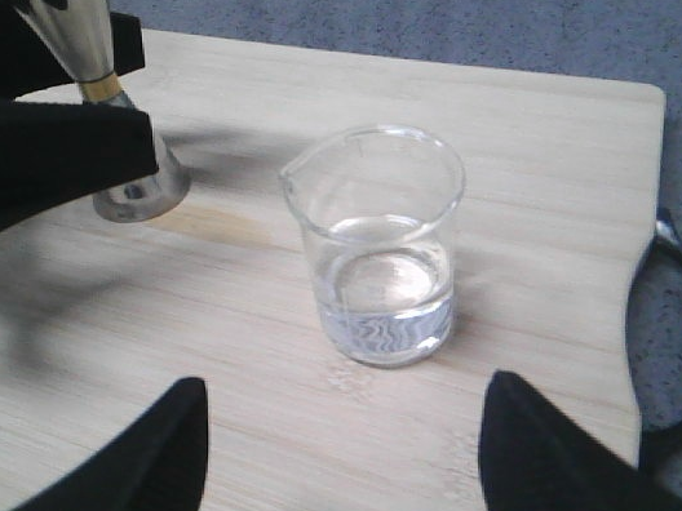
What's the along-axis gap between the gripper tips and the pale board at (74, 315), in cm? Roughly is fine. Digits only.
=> 10
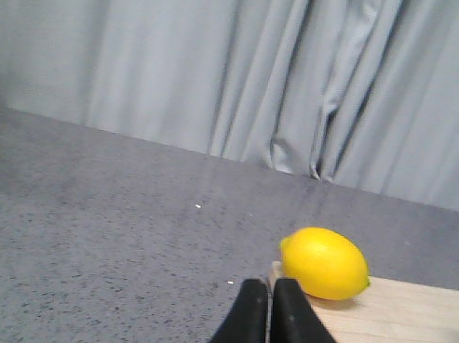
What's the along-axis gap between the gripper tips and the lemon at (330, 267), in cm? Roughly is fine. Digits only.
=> 26
